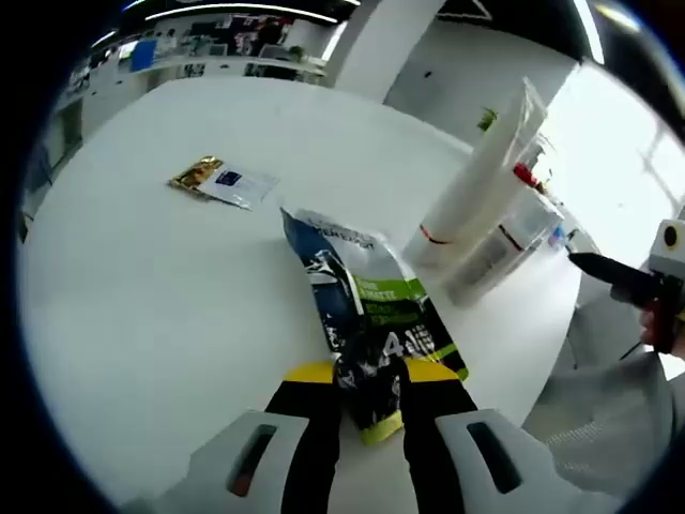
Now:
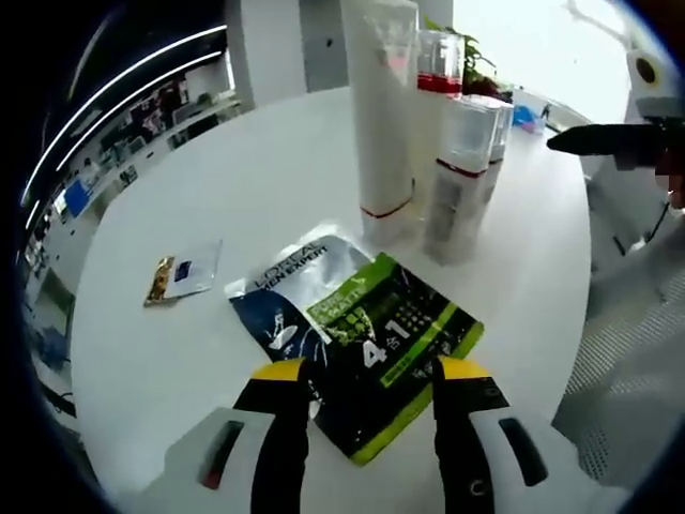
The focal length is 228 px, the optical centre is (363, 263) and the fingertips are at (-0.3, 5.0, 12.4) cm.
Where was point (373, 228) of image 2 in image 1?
[419, 249]
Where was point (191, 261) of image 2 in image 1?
[241, 176]
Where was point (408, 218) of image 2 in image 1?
[442, 256]
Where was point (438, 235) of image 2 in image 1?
[467, 278]
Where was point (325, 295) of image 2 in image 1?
[366, 277]
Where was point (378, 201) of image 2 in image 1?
[440, 229]
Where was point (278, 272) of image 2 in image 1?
[332, 230]
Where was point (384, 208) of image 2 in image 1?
[440, 236]
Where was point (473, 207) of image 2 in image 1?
[501, 271]
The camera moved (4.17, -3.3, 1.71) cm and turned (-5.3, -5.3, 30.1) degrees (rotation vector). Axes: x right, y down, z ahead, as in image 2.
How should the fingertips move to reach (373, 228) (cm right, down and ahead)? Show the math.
Match in image 1: (419, 249)
Lens distortion: small
With the camera's turn undone = (419, 249) rotated by (5.3, 5.3, -30.1) degrees = (421, 195)
Parallax in x = 421 − 373 = 48 px
Pixels from centre = 421 − 363 = 58 px
Depth = (focal length × move right − pixels from centre × move ahead) ÷ parallax = (228 × 4.17 − 58 × 1.71) ÷ 48 = (950.76 − 99.18) ÷ 48 = 851.58 ÷ 48 = 17.7 cm
Right of the camera = (x − centre x) × depth ÷ focal length = (373 − 363) × 17.7 ÷ 228 = 0.8 cm
Down from the camera = (y − centre y) × depth ÷ focal length = (228 − 263) × 17.7 ÷ 228 = -2.7 cm
From the fingertips = (right, down, depth) − fingertips = (0.8, -2.7, 17.7) − (-0.3, 5.0, 12.4) = (1.1, -7.7, 5.3) cm
Would closing now pinch that exact spot? no
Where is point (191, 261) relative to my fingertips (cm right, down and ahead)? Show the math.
Match in image 1: (241, 176)
Lens distortion: too large to triangulate
Depth ≈ 18.8 cm
Right of the camera ≈ -18.0 cm
Down from the camera ≈ -0.2 cm
From the fingertips = (right, down, depth) − fingertips = (-18.0, -0.2, 18.8) − (-0.3, 5.0, 12.4) = (-17.7, -5.2, 6.4) cm
Would closing now pinch that exact spot? no
